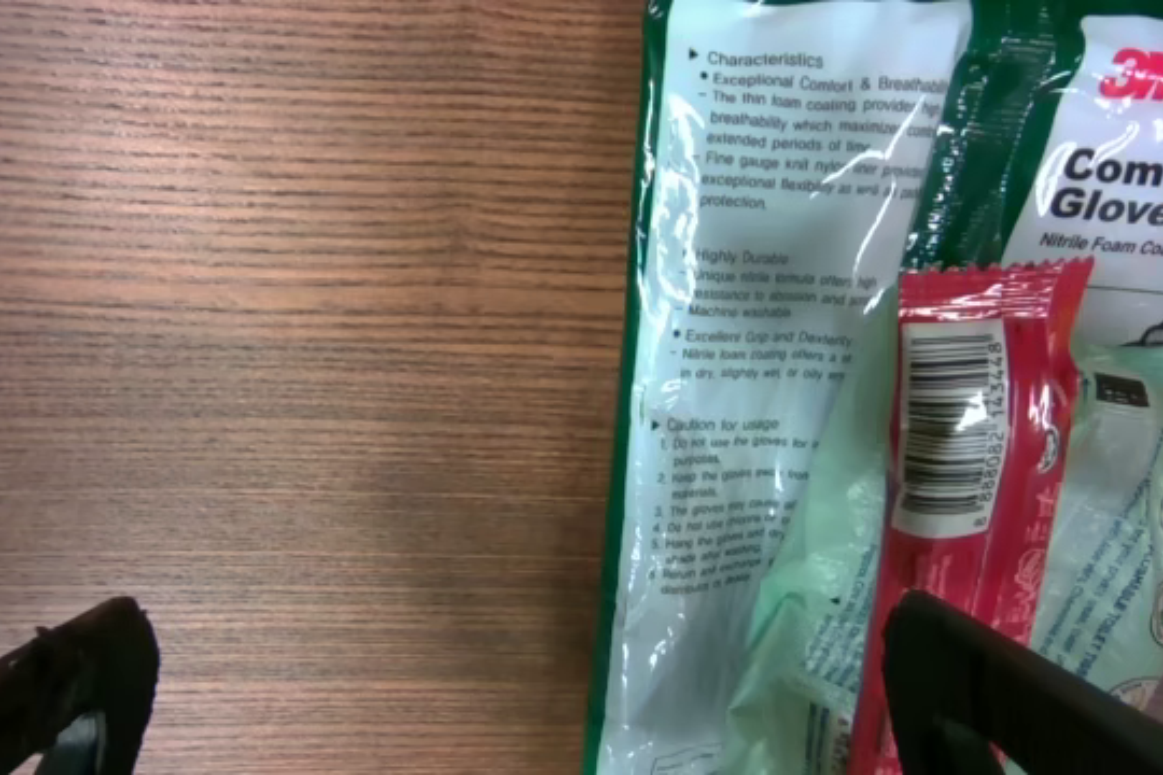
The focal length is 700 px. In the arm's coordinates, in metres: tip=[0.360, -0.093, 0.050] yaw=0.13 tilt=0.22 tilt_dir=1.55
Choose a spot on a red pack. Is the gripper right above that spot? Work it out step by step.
Red pack: pixel (985, 321)
Going straight down, the gripper lands at: (508, 478)
Offset right in the picture: about 0.067 m
Offset up in the picture: about 0.043 m
Picture right, in the arm's axes = (cos(yaw), sin(yaw)) = (cos(0.13), sin(0.13)) = (0.992, 0.130)
Picture up, in the arm's axes = (-sin(yaw), cos(yaw)) = (-0.130, 0.992)
Move = offset right * picture right + offset up * picture up = 0.067 * (0.992, 0.130) + 0.043 * (-0.130, 0.992) = (0.061, 0.051) m
Goal = tip + move = (0.360, -0.093) + (0.061, 0.051) = (0.421, -0.042) m
Distance to move = sqrt(0.061^2 + 0.051^2) = 0.080 m
Lined up (within 0.02 m)? 0.080 >= 0.02, so no
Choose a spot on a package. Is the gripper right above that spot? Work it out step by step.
Package: pixel (789, 125)
Going straight down, the gripper lands at: (508, 478)
Offset right in the picture: about 0.049 m
Offset up in the picture: about 0.073 m
Picture right, in the arm's axes = (cos(yaw), sin(yaw)) = (cos(0.13), sin(0.13)) = (0.992, 0.130)
Picture up, in the arm's axes = (-sin(yaw), cos(yaw)) = (-0.130, 0.992)
Move = offset right * picture right + offset up * picture up = 0.049 * (0.992, 0.130) + 0.073 * (-0.130, 0.992) = (0.039, 0.079) m
Goal = tip + move = (0.360, -0.093) + (0.039, 0.079) = (0.399, -0.014) m
Distance to move = sqrt(0.039^2 + 0.079^2) = 0.088 m
Lined up (within 0.02 m)? 0.088 >= 0.02, so no
